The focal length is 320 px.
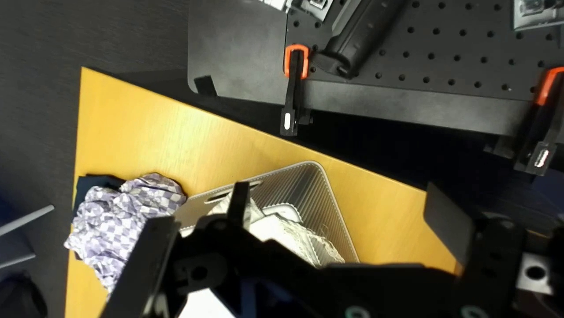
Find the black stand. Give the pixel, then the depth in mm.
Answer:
[238,49], 426 mm

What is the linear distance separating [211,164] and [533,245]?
0.525 meters

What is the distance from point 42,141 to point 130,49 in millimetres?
755

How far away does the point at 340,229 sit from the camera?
52.4cm

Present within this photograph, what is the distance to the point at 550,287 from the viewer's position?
0.372 feet

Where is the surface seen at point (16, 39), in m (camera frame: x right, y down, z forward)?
(-1.283, -0.582, 1.565)

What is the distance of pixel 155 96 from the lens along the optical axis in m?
0.585

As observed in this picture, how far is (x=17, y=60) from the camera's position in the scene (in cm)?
159.4

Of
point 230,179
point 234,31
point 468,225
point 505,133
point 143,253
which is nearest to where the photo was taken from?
point 143,253

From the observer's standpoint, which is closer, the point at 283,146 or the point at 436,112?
the point at 436,112

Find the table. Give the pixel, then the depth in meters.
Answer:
(163, 141), 0.605 meters

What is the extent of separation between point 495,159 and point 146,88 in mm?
1144

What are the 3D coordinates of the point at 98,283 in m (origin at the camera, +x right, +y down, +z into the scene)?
(-0.432, 0.293, 0.766)

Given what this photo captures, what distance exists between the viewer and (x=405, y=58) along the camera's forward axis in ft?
1.180

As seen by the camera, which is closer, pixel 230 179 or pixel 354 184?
pixel 354 184

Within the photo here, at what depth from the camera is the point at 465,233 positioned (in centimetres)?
12.9

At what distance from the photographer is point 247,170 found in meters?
0.575

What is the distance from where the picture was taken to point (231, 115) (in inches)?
23.88

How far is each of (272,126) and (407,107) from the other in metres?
0.269
